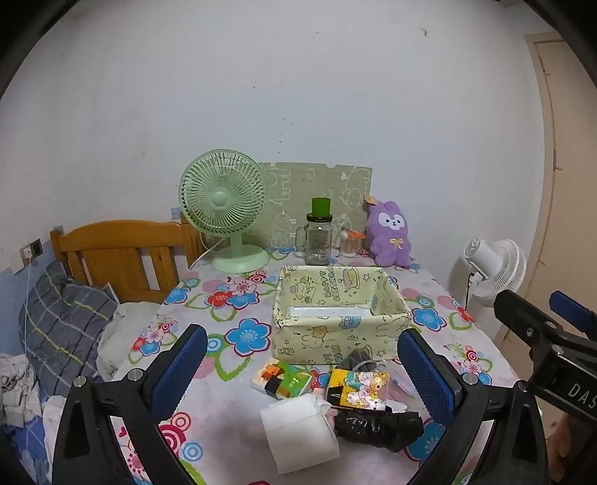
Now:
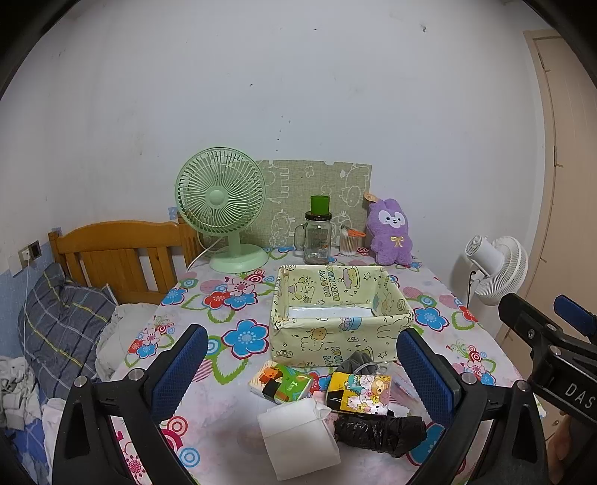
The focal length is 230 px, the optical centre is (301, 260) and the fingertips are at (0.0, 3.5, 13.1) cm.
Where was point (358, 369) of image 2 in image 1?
[357, 366]
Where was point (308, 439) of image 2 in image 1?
[308, 434]
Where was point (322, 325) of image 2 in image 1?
[323, 323]
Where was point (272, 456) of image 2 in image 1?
[274, 450]
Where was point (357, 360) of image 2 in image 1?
[356, 358]
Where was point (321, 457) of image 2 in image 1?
[321, 451]
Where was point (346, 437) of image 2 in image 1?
[345, 432]
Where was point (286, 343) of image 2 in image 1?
[288, 341]
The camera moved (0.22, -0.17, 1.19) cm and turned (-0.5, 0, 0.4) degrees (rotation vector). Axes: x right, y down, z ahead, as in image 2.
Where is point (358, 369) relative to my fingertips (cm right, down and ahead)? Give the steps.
In image 1: (357, 366)
Lens distortion: too large to triangulate
Depth by eye ≈ 26.1 cm
Right of the camera ≈ 7.2 cm
Down from the camera ≈ 13.7 cm
Offset = (right, down, depth) − fingertips = (7.2, 13.7, 26.1) − (0.0, 3.5, 13.1) = (7.2, 10.2, 13.0) cm
Would the fingertips close on that exact spot? no
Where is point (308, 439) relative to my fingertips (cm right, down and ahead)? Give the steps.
In image 1: (308, 434)
Lens distortion: too large to triangulate
Depth by eye ≈ 18.8 cm
Right of the camera ≈ 0.7 cm
Down from the camera ≈ 18.8 cm
Offset = (right, down, depth) − fingertips = (0.7, 18.8, 18.8) − (0.0, 3.5, 13.1) = (0.7, 15.3, 5.7) cm
Would the fingertips close on that exact spot? no
